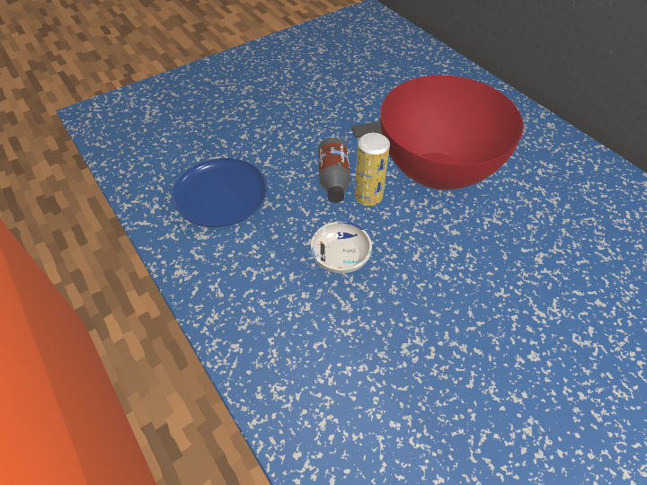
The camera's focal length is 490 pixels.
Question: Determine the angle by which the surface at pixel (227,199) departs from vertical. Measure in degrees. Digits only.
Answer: 90

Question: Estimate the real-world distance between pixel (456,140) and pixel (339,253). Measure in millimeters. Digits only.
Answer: 356

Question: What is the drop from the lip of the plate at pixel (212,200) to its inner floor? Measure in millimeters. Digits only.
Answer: 12

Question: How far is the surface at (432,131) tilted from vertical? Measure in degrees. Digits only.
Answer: 42

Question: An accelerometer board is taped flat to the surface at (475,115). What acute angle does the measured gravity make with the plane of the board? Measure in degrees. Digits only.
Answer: 27

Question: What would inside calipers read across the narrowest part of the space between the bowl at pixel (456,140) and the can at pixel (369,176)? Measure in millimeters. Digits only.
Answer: 5

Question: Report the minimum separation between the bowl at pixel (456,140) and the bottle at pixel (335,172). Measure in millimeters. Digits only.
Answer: 75

